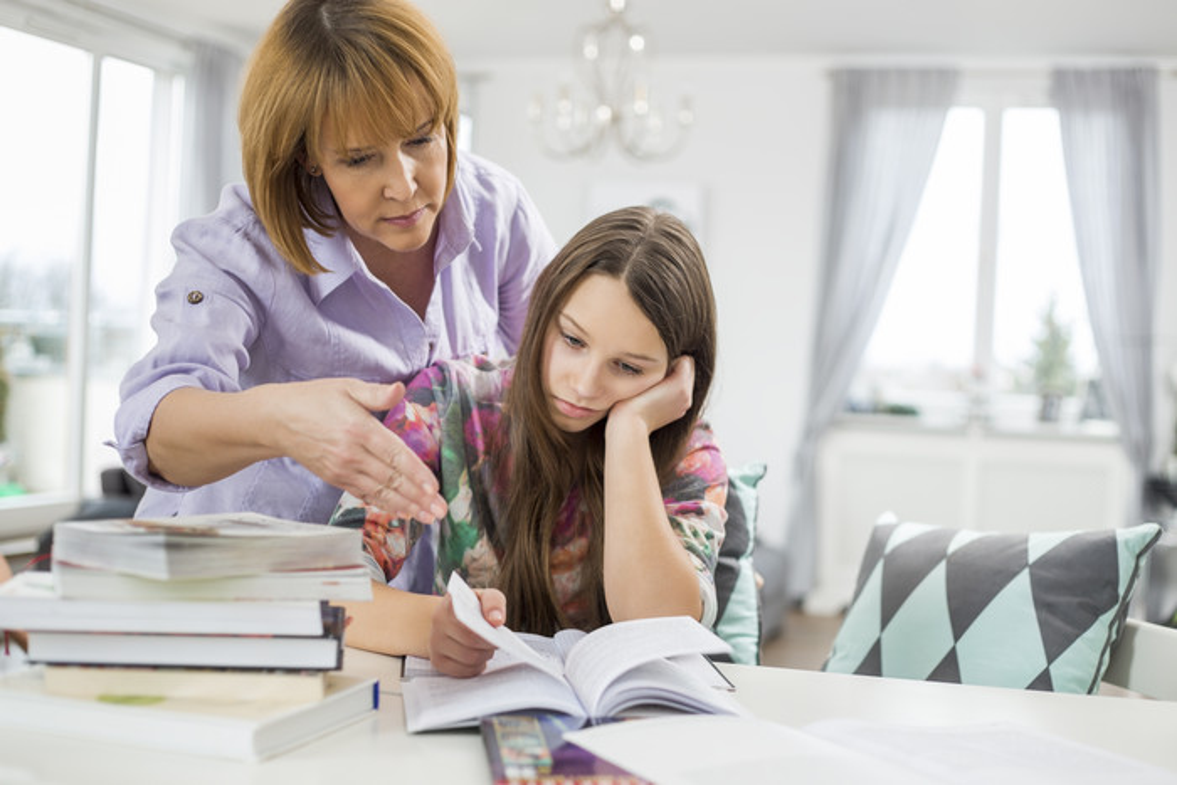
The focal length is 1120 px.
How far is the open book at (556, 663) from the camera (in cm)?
99.0
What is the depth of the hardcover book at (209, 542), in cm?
84.7
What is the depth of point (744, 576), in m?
1.79
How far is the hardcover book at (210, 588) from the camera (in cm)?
86.3
